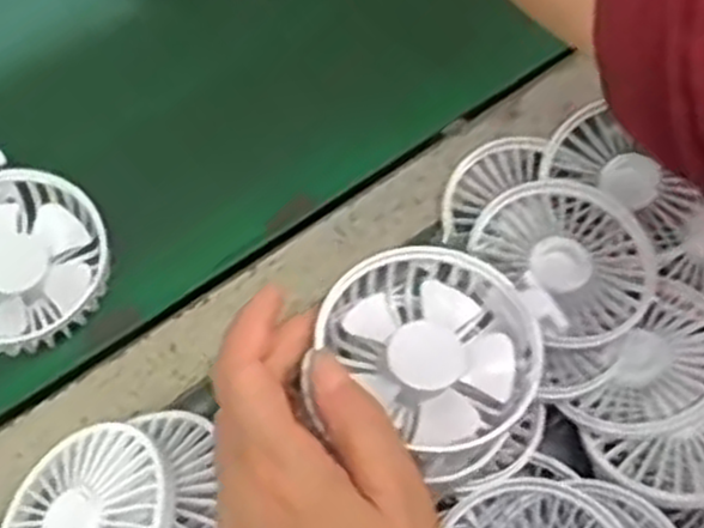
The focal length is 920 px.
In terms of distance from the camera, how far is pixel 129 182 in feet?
2.473

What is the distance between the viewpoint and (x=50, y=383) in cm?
43.7

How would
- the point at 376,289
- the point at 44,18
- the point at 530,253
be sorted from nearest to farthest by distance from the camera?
the point at 376,289
the point at 530,253
the point at 44,18

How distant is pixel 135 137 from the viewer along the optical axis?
754mm

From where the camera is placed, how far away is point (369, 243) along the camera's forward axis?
46.9 cm

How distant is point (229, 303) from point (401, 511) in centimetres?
17.0

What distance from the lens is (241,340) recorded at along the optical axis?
333 mm

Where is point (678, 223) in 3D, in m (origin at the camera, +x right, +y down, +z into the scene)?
(0.163, -0.020, 0.457)

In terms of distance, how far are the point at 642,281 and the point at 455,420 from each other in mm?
136

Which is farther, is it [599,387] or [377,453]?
[599,387]

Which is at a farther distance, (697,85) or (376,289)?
(376,289)

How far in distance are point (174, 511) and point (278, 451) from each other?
8.3 cm

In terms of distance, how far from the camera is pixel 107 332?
457mm

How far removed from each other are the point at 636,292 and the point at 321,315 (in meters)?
0.164

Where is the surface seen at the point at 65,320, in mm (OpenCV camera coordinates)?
(-136, 27, 439)

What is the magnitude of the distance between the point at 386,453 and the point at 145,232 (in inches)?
18.63

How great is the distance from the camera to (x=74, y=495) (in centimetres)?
37.8

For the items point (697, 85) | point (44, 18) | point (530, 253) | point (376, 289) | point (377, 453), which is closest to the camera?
point (377, 453)

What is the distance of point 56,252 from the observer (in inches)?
17.84

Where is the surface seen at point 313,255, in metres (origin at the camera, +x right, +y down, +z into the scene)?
(-0.020, -0.004, 0.470)

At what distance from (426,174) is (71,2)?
1.231 feet

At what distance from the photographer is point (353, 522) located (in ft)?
1.018
